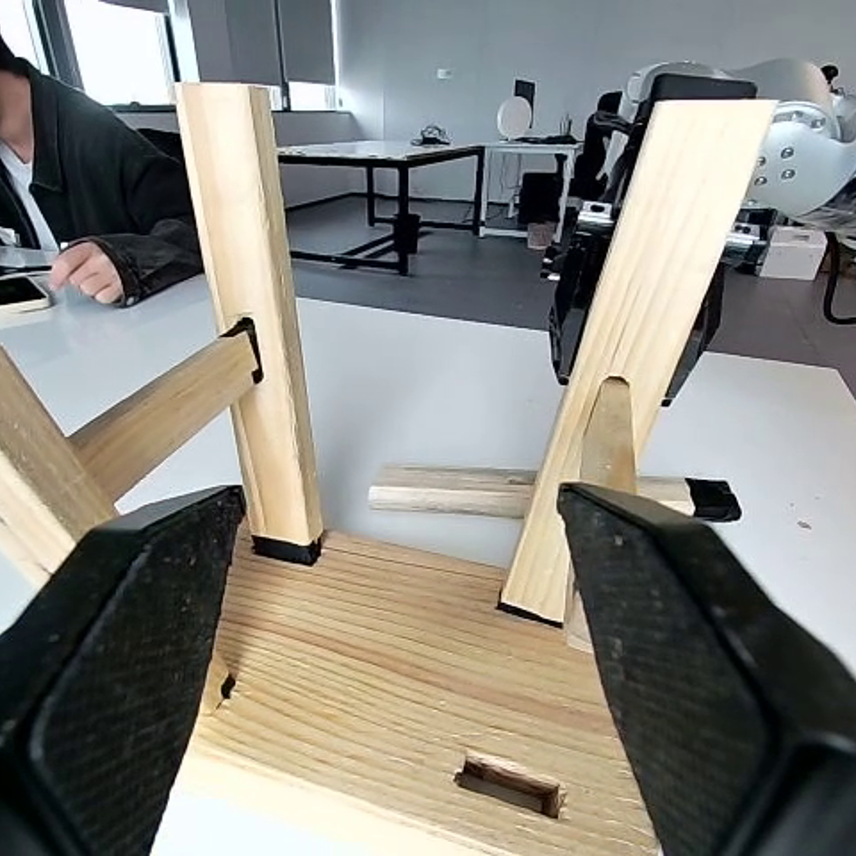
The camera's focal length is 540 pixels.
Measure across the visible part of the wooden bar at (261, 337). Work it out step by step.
Physical size ~ 21.1 cm
Edges: (219, 85), (298, 556)
Apparent size = sqrt((298 - 219)**2 + (556 - 85)**2) = 478 px
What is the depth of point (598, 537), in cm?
8.4
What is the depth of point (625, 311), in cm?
19.2
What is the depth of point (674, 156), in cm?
16.9
